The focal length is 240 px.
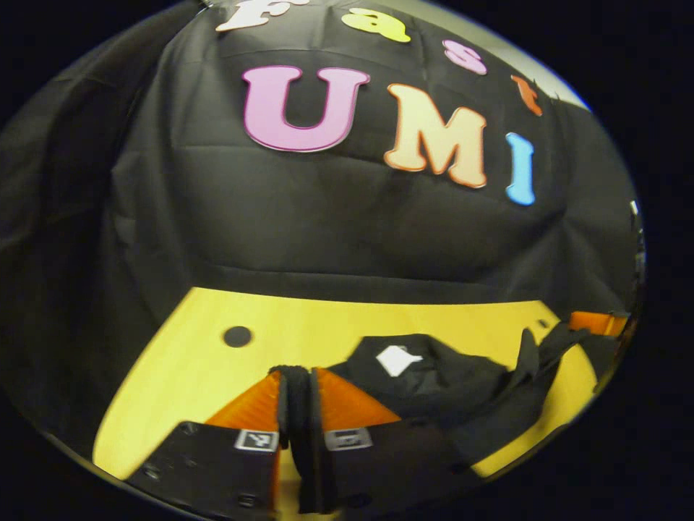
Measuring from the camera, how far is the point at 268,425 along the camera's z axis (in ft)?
0.221

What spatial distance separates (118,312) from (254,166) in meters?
0.594

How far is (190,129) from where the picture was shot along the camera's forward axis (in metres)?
0.384

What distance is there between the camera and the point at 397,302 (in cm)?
69.9

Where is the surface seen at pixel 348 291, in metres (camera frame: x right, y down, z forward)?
(0.007, 0.101, 0.643)

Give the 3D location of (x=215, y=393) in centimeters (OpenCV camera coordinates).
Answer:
(-14.7, 18.4, 19.8)

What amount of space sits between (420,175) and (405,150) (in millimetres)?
79

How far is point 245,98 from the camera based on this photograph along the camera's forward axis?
1.249 ft

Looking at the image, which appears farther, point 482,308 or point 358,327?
point 482,308

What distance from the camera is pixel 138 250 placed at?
430 mm

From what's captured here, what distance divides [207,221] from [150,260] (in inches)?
9.04

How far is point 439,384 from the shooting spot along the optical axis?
272 mm

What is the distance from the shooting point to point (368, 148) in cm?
48.4

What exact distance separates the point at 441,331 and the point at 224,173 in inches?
24.55

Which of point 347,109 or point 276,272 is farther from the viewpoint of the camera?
point 276,272

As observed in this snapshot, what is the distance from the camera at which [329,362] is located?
30.2 centimetres

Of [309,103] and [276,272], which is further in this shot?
[276,272]
